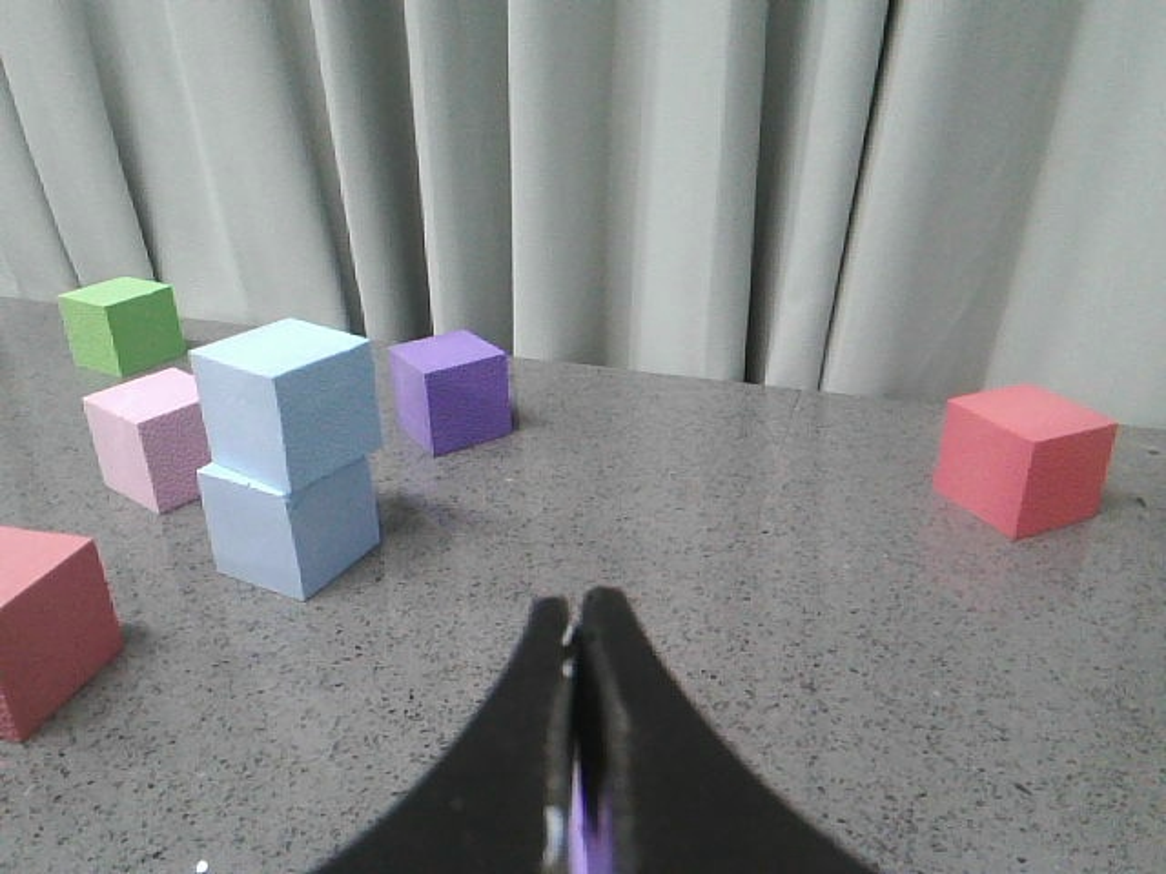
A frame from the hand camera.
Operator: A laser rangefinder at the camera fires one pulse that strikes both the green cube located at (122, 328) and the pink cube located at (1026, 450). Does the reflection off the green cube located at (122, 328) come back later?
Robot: yes
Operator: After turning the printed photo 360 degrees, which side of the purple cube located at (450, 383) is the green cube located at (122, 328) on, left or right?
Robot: left
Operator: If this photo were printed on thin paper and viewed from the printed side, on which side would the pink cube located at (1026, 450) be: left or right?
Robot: right
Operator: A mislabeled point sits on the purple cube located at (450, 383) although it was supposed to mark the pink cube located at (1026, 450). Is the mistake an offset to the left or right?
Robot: left
